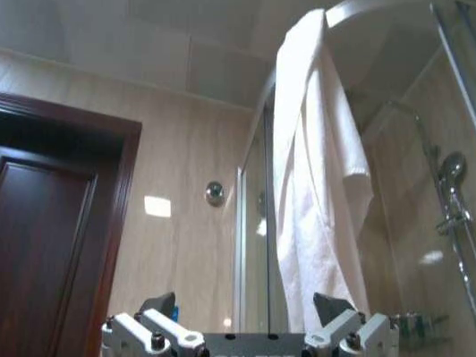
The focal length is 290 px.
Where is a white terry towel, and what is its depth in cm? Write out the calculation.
Position in the image: (321, 175)
Edges: (274, 172), (367, 167)
Apparent size = sqrt((367 - 274)**2 + (172 - 167)**2) = 93 px
Actual size ~ 21.6 cm
Distance from the camera = focal length * actual size / apparent size = 290 * 21.6 / 93 = 67.4 cm
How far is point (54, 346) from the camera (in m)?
1.066
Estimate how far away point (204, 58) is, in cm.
142.0
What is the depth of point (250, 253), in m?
1.263
